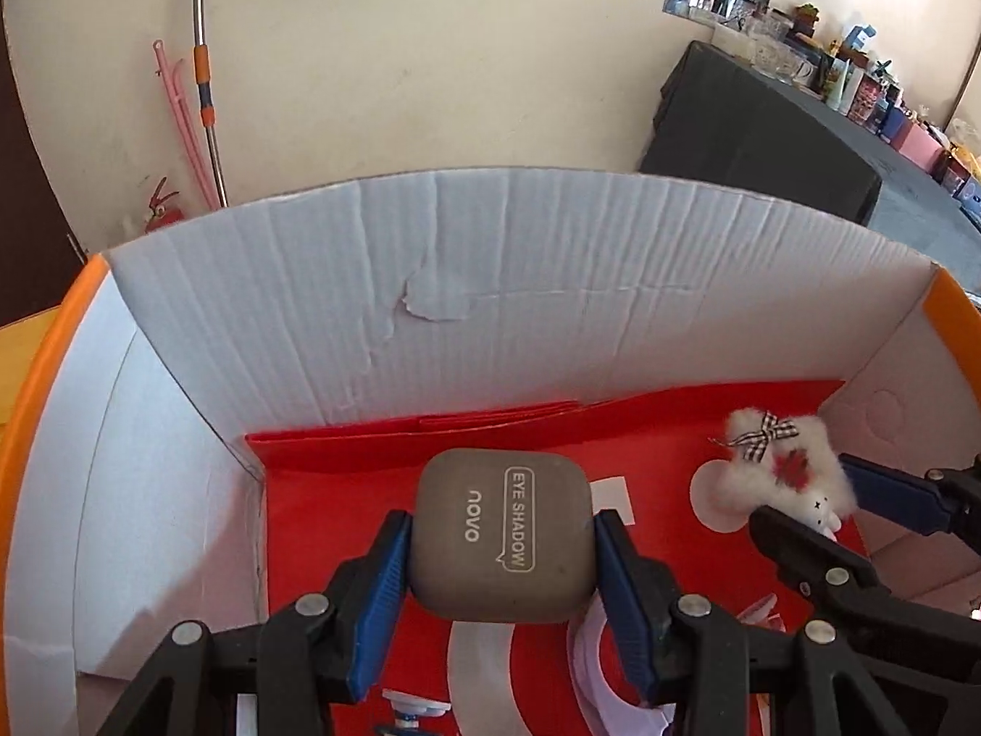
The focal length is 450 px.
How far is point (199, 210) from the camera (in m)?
0.966
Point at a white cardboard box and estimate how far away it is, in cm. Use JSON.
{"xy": [502, 283], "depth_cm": 10.8}
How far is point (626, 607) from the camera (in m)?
0.081
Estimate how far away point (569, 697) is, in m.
0.123
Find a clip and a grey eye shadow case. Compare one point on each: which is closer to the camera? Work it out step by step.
Clip: pixel (785, 468), depth ~ 13.9 cm
Grey eye shadow case: pixel (502, 533), depth ~ 10.7 cm
Depths: 10.7 < 13.9
Answer: grey eye shadow case
